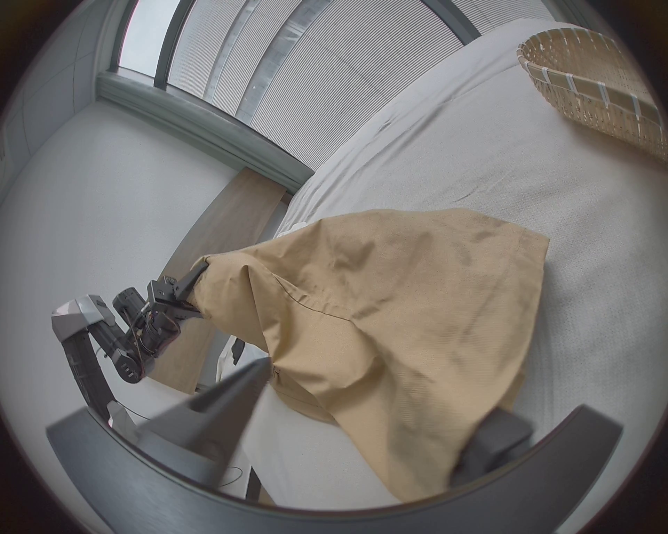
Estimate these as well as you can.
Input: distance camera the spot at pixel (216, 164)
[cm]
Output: Approx. 115.4cm.
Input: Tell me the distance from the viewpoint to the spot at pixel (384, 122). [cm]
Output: Approx. 53.3cm.
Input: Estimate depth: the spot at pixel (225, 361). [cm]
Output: Approx. 66.2cm.
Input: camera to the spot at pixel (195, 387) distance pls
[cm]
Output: Approx. 62.1cm.
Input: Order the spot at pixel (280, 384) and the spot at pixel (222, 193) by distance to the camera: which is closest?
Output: The spot at pixel (280, 384).
